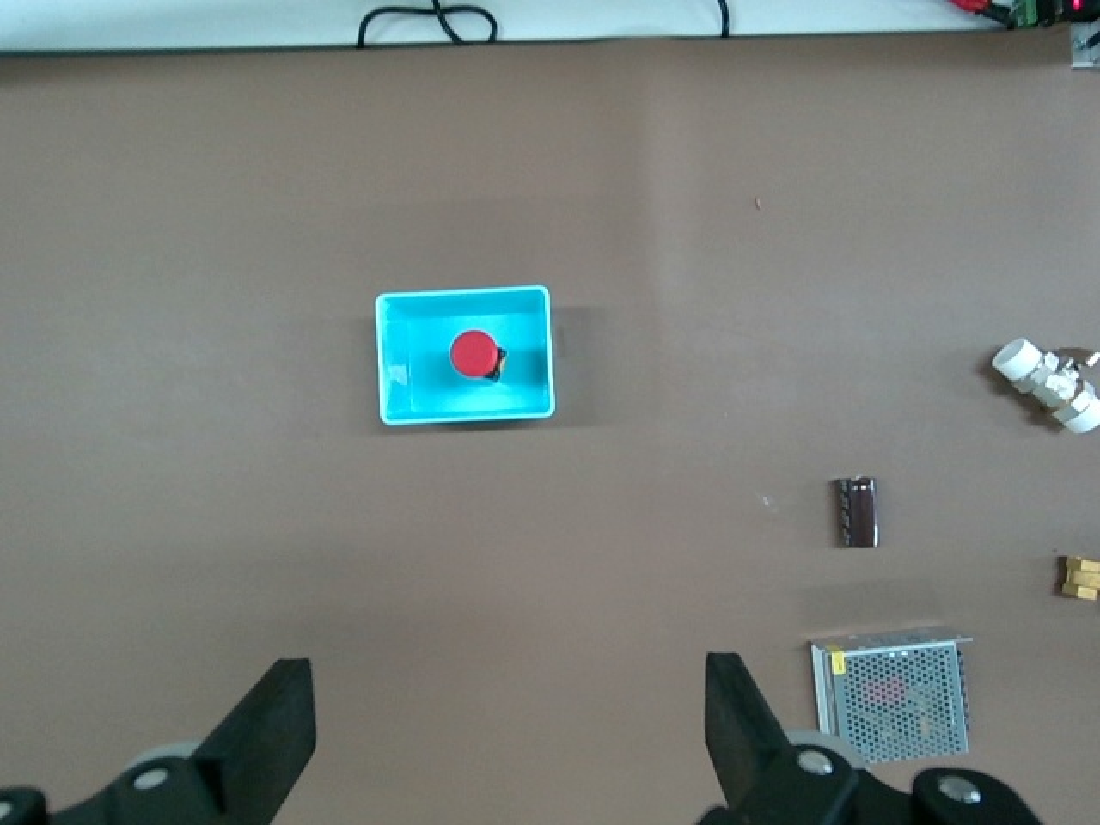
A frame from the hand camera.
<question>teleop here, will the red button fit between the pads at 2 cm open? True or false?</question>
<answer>false</answer>
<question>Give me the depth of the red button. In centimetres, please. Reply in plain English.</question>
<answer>Looking through the camera, the red button is about 54.0 cm away.</answer>
